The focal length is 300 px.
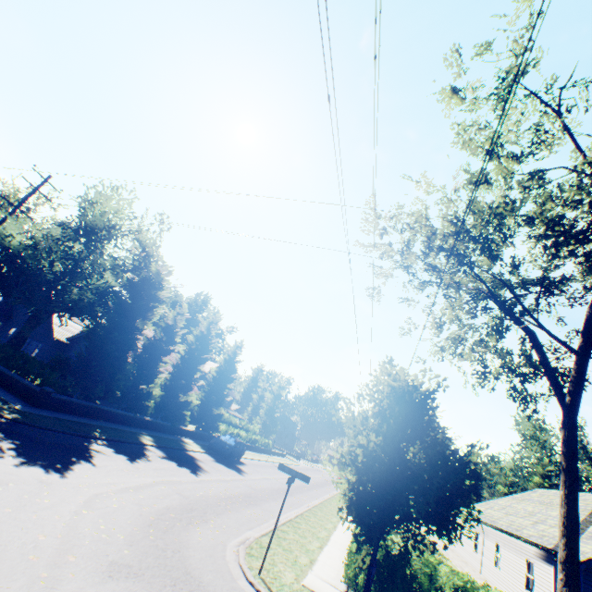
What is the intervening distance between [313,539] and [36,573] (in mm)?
10806

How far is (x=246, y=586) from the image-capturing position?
689 cm

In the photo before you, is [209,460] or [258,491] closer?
[258,491]

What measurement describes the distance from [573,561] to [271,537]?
10.7 meters

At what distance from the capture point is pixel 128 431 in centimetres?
1784

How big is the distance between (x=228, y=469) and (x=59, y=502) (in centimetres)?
1519

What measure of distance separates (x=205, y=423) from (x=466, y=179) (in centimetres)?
3032

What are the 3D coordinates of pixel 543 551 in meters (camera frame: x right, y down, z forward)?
(13.35, 13.80, 15.97)

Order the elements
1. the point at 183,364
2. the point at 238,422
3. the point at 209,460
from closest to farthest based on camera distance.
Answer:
the point at 209,460
the point at 183,364
the point at 238,422

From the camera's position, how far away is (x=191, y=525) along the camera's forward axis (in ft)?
29.0

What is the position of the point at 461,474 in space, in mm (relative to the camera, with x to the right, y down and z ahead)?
(3517, 3812, 6305)

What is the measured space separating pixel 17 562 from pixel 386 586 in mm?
8831

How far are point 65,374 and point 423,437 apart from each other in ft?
60.6

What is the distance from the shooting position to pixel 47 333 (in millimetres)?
28781

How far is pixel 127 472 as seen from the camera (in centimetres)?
1109

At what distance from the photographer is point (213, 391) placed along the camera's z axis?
31219 millimetres

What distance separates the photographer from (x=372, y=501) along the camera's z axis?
6793mm

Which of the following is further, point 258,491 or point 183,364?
point 183,364

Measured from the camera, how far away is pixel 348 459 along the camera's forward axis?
7340mm

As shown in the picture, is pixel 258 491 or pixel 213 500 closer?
pixel 213 500

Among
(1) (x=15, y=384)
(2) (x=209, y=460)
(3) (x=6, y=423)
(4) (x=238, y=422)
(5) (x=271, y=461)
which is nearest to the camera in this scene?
(3) (x=6, y=423)

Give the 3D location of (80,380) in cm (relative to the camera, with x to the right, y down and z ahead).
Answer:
(-1202, 473, 1655)

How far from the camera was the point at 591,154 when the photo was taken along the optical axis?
450 inches
